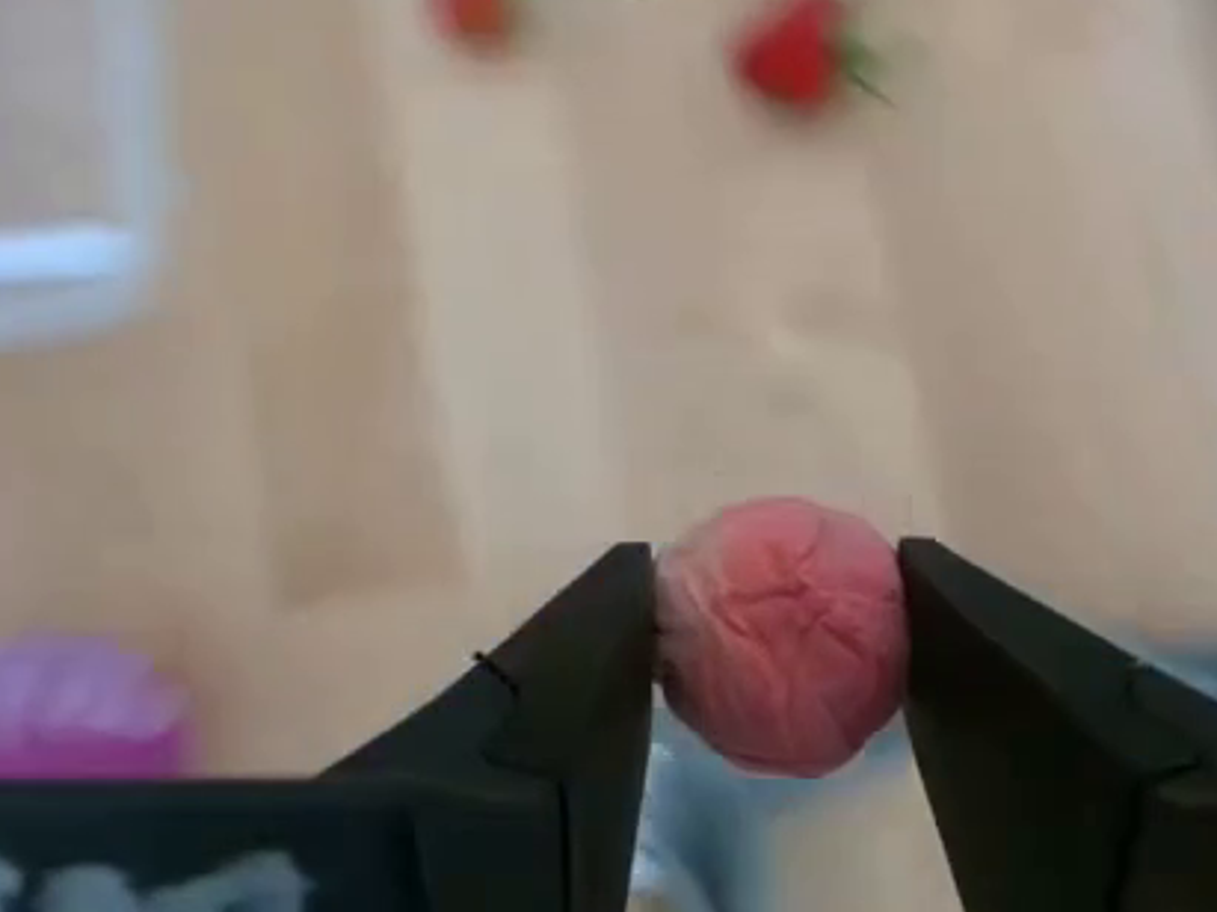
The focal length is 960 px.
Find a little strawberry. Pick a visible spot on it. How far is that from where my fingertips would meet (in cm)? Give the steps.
Where the fingertips would meet: pixel (768, 581), depth: about 10.9 cm
Little strawberry: pixel (803, 57), depth: about 27.8 cm
Ahead = object depth - fingertip depth = 27.8 - 10.9 = 16.9 cm
Right of the fingertips: about 2.7 cm
Down from the fingertips: about -12.3 cm
Distance = sqrt(ahead^2 + right^2 + down^2) = sqrt(16.9^2 + 2.7^2 + (-12.3)^2) = 21.1 cm
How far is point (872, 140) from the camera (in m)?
0.30
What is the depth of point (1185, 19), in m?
0.34
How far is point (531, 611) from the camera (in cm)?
25.9
